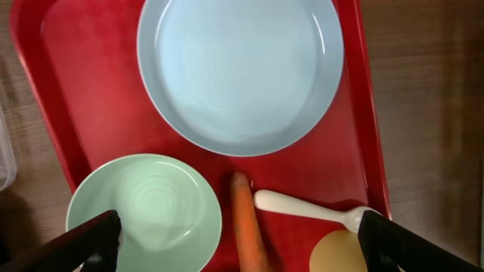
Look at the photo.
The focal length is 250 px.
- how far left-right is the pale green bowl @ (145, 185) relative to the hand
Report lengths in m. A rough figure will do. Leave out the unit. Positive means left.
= 0.09
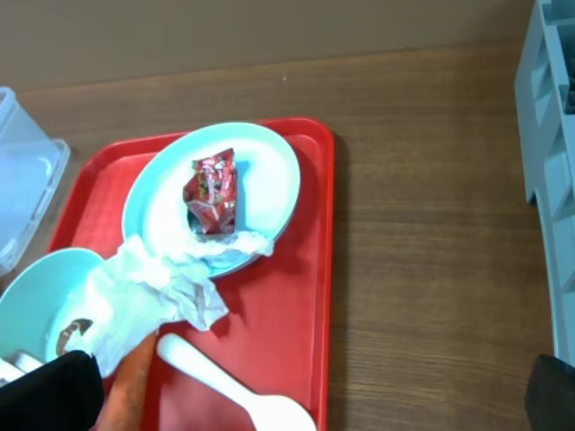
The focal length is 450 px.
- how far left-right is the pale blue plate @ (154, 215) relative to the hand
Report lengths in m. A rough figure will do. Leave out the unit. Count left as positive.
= 0.16
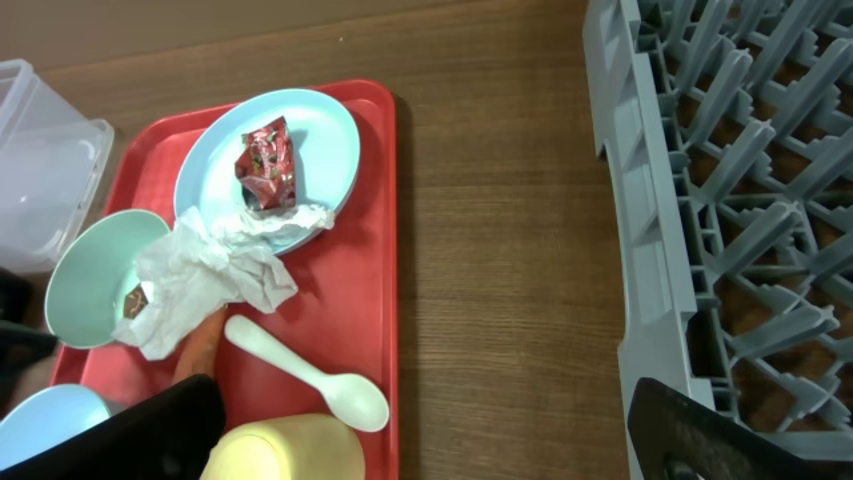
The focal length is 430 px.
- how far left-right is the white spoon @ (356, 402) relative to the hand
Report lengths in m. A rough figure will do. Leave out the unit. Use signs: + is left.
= 0.05
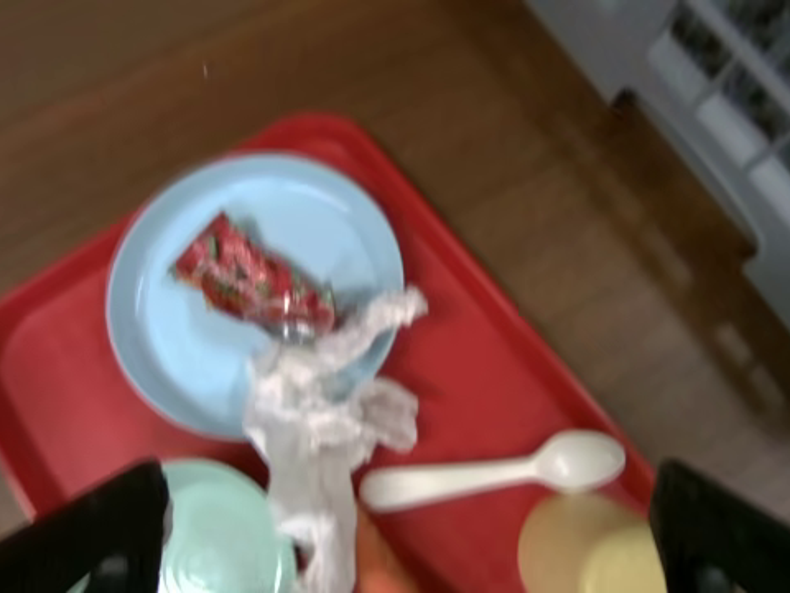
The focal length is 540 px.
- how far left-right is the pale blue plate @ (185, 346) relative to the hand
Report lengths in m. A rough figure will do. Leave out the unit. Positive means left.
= 0.14
